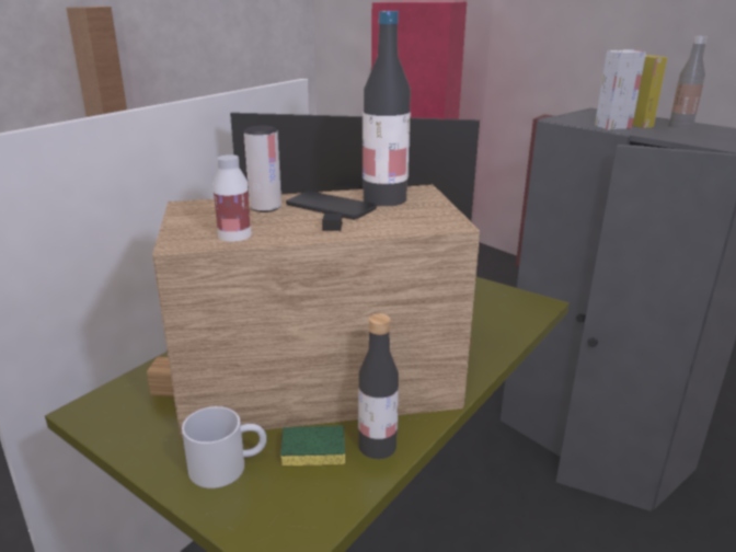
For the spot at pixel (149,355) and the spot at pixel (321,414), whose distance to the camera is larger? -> the spot at pixel (149,355)
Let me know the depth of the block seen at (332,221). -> 3.1ft
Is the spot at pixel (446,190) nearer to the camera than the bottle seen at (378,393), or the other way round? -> the bottle seen at (378,393)
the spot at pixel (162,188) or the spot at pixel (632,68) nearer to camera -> the spot at pixel (162,188)
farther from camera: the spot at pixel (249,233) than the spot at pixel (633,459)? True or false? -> false
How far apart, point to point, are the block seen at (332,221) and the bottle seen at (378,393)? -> 0.9ft
